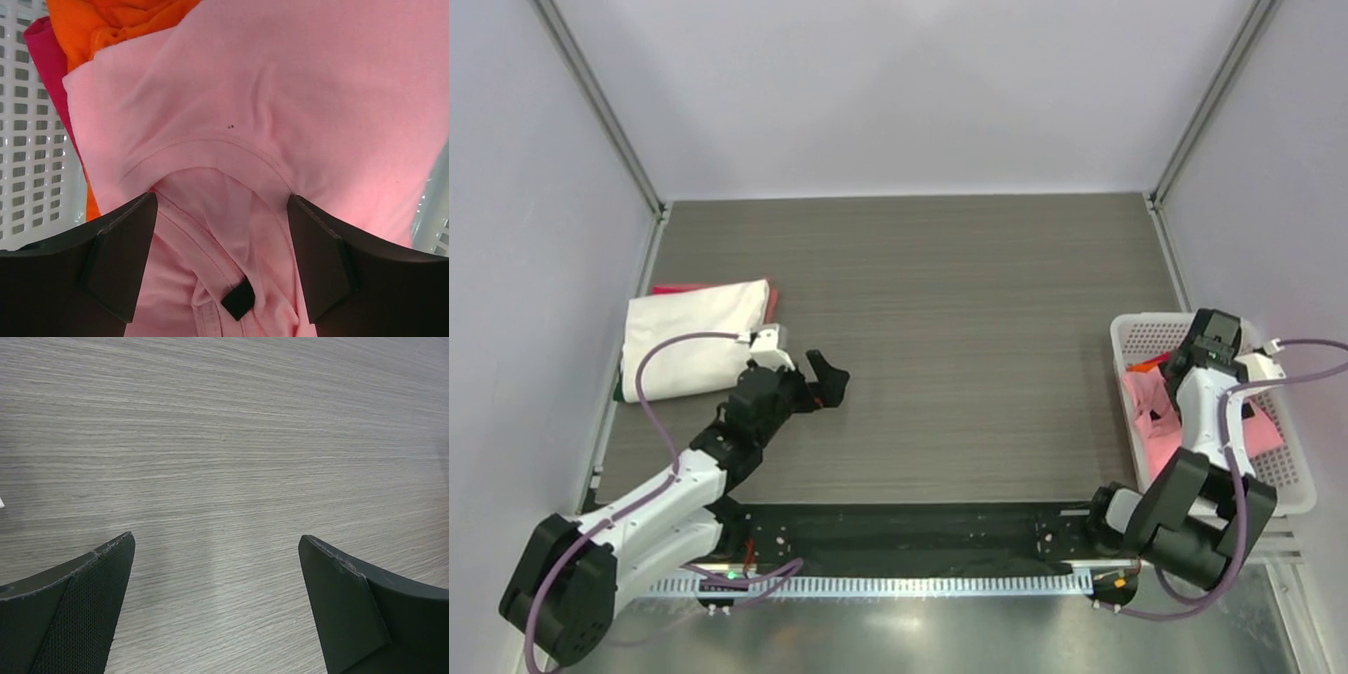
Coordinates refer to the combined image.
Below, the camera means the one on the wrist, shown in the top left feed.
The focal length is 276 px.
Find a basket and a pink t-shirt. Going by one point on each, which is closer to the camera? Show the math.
Basket: pixel (28, 140), depth ≈ 17.7 cm
Pink t-shirt: pixel (315, 104), depth ≈ 13.2 cm
Compare the depths: 13.2 < 17.7
Closer to the camera: pink t-shirt
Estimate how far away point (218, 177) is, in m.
0.146
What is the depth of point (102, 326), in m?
0.089
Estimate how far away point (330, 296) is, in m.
0.091
